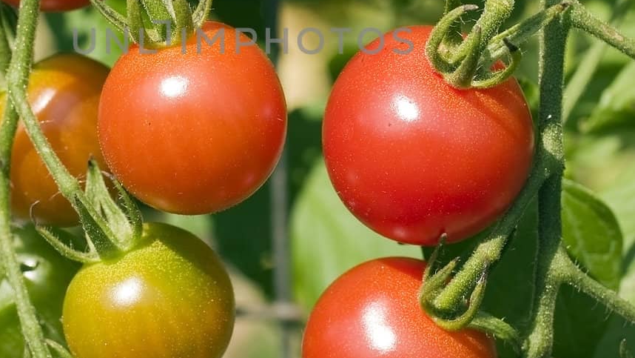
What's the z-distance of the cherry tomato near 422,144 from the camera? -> 28.3cm.
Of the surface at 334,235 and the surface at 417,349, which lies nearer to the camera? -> The surface at 417,349.
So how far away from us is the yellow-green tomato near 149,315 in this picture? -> 29.0cm.
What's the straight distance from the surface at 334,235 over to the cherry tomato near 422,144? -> 14.4cm.
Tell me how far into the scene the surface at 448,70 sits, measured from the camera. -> 28.4cm.
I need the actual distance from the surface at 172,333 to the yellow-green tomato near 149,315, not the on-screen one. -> 0.5cm.
